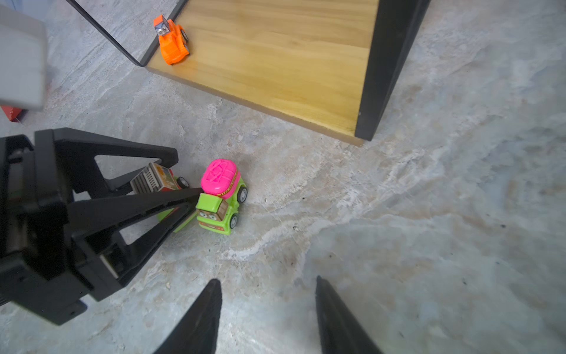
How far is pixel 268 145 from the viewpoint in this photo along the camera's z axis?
0.607 ft

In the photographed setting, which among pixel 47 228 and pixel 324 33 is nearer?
pixel 47 228

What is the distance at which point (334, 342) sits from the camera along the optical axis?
73 millimetres

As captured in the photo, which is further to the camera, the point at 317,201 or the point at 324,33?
the point at 324,33

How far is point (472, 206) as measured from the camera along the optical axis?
0.128m

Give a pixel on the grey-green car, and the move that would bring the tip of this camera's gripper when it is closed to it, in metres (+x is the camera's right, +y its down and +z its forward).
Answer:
[156,180], offset (-0.090, -0.047, 0.069)

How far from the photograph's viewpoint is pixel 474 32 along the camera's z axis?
160mm

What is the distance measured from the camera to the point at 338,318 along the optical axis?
67mm

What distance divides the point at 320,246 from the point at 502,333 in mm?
102

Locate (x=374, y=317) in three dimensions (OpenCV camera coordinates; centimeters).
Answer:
(6.8, 8.4, 12.6)

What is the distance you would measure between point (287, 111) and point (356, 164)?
72 mm

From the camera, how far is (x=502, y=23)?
6.13 inches

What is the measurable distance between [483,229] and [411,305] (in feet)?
0.206

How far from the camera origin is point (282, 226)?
16.0 centimetres

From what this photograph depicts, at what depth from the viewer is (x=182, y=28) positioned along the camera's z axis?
259mm

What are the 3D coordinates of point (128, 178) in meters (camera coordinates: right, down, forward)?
(-0.123, 0.002, 0.176)

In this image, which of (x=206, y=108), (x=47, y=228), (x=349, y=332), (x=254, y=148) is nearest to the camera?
(x=349, y=332)

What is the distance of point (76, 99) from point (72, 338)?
30.4 cm

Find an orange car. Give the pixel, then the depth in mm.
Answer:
(171, 43), 220 mm
